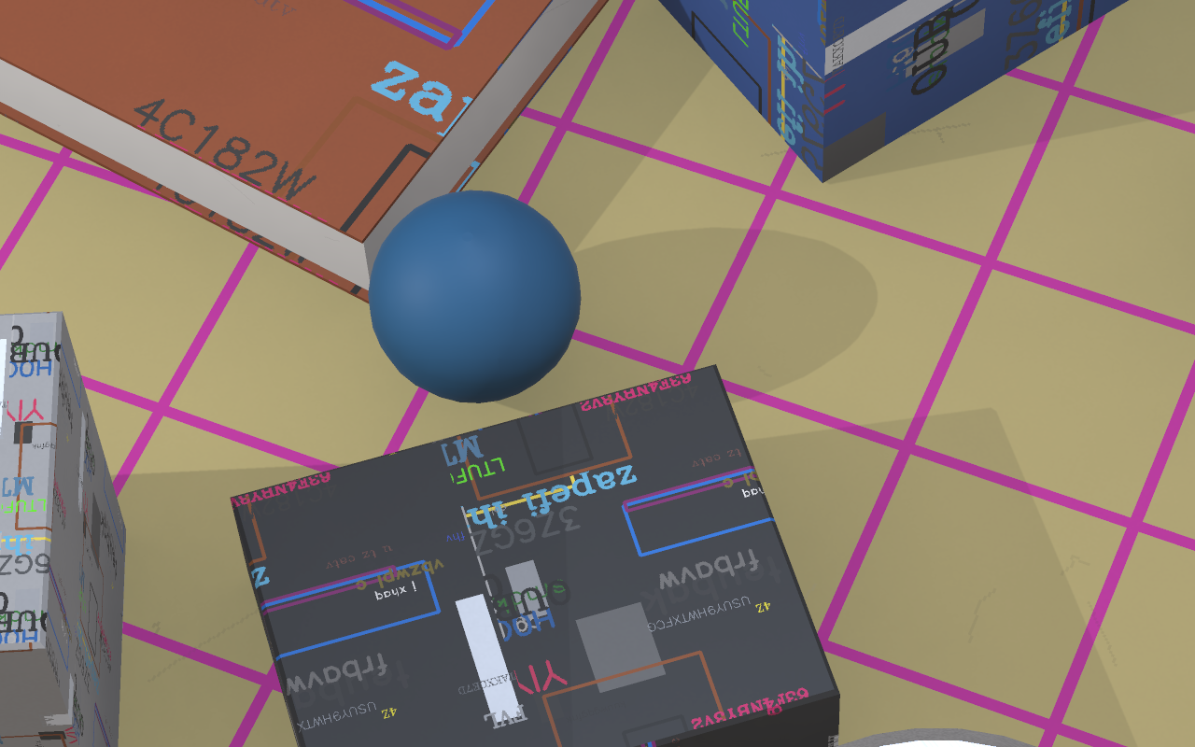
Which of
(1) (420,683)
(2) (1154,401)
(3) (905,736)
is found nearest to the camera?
(3) (905,736)

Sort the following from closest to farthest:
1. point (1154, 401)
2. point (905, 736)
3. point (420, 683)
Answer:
point (905, 736), point (420, 683), point (1154, 401)

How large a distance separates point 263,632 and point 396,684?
0.158ft

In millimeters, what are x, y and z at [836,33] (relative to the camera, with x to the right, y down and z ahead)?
(45, -63, 696)

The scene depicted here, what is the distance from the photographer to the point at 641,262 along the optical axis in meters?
0.727

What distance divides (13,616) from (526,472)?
0.107 meters

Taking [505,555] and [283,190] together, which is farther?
[283,190]

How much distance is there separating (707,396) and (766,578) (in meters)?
0.039

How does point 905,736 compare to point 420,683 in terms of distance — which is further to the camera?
point 420,683

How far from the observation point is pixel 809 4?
0.693 meters

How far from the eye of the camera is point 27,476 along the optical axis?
0.617 metres

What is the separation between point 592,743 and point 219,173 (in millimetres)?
149

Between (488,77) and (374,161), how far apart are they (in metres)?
0.029

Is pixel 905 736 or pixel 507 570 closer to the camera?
pixel 905 736

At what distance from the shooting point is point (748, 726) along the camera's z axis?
64.4 centimetres

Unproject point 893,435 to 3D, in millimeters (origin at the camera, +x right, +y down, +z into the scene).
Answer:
(56, 12, 704)

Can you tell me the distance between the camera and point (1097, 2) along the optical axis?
2.456ft

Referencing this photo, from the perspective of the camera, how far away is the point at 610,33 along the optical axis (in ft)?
2.485

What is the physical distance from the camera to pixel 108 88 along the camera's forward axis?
0.727 m

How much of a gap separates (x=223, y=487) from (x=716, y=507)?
0.100 m

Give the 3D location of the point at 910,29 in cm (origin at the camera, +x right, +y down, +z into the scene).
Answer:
(6.0, -6.6, 71.2)

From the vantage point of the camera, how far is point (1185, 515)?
693 millimetres

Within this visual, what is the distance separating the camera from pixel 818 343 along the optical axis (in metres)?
0.716
